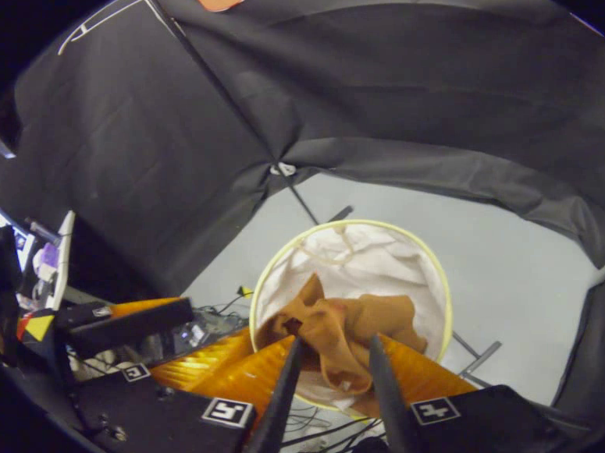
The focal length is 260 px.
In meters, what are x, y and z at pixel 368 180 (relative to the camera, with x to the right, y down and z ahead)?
(0.285, -0.235, 1.063)

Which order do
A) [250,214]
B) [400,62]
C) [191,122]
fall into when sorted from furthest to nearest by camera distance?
[250,214], [191,122], [400,62]

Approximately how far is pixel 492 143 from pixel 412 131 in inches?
10.89

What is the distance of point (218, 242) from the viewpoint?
4.435 feet

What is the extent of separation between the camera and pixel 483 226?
713 mm

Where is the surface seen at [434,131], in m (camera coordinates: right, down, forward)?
(0.418, -0.365, 0.682)

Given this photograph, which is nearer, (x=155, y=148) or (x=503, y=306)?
(x=503, y=306)

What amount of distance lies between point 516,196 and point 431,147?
0.380 metres

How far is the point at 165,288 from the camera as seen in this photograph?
1.243 meters

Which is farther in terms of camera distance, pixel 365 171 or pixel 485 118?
pixel 365 171

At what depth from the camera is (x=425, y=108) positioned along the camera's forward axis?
61.7cm

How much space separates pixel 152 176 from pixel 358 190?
96.5 cm

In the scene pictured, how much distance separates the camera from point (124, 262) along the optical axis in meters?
1.039

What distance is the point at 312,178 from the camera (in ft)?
4.097

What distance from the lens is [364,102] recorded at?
713 mm

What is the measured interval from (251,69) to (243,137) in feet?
1.074

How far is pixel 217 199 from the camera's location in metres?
1.159

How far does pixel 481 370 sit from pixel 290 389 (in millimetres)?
714

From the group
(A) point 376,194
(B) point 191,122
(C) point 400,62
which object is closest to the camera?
(C) point 400,62

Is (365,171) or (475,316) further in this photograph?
(365,171)

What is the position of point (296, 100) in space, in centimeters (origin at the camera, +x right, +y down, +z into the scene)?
(-3.8, -54.4, 83.8)

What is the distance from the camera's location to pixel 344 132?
2.981 feet

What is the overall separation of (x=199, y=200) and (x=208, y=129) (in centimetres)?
41.5
